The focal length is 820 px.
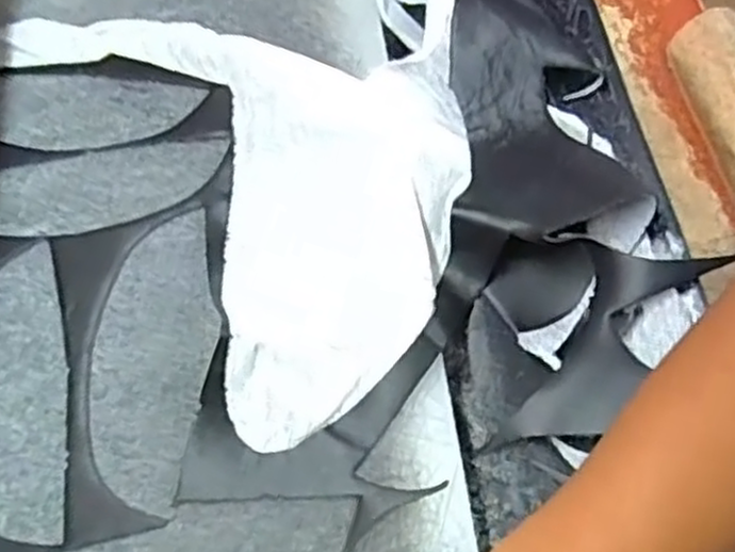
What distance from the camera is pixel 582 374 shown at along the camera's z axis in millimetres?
427

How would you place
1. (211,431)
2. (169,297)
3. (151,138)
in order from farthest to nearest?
(151,138) → (169,297) → (211,431)

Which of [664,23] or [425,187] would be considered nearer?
[425,187]

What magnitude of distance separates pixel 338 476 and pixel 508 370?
11.4 centimetres

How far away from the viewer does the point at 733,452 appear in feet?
1.032

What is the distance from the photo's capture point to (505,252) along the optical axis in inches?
18.43

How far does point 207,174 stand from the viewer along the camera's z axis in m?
0.503

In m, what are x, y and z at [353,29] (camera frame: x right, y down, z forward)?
(-0.009, -0.165, 0.550)

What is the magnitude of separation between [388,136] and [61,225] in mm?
200

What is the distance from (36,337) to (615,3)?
426 mm

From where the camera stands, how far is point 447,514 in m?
0.381

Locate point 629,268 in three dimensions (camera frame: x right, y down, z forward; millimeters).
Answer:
(142, -4, 436)

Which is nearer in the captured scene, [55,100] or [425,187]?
[425,187]

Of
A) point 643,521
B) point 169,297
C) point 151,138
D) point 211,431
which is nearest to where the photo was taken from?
point 643,521

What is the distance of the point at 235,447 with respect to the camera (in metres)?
0.411

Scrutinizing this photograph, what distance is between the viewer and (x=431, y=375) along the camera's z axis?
16.27 inches

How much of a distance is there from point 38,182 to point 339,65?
19.9 cm

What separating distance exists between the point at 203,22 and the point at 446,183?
0.215 metres

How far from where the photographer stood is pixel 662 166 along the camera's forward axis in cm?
48.2

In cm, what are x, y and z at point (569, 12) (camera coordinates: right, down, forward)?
(13.8, -18.0, 54.7)

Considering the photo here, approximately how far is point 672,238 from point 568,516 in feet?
0.658

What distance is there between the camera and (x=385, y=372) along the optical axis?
0.415 metres

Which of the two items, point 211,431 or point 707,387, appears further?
point 211,431
